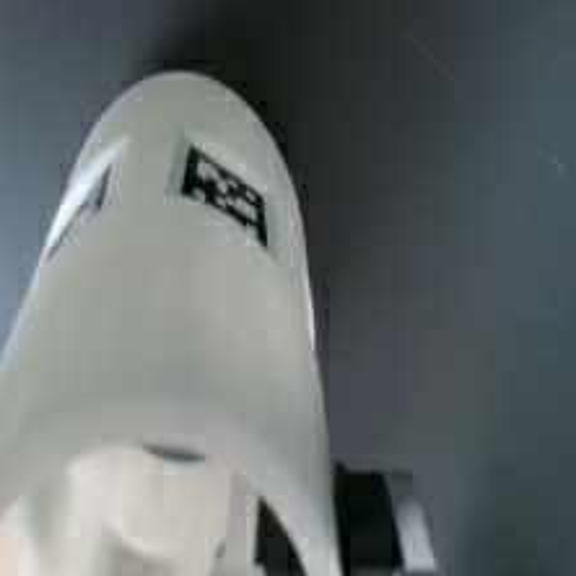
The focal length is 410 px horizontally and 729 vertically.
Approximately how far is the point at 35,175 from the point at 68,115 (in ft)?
0.07

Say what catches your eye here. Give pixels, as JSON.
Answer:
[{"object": "shade", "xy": [193, 310]}]

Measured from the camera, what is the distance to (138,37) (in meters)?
0.16

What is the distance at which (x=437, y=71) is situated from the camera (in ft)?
0.53

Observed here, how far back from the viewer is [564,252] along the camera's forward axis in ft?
0.58

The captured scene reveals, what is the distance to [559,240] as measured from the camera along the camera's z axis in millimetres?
177

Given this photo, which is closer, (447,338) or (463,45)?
(463,45)

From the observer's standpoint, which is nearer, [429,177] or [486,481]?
[429,177]

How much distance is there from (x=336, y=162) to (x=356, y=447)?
0.259 ft

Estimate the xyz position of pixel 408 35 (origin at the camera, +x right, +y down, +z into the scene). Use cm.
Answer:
(4.6, -5.5, 15.7)

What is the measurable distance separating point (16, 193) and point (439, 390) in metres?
0.19

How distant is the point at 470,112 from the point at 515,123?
0.061 ft

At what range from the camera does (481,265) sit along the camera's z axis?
178mm

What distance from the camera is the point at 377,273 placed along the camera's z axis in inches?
7.01

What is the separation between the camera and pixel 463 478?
200mm

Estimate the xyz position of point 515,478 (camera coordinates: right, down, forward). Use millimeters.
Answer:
(111, 53, 201)

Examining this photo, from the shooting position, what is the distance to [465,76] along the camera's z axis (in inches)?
6.36
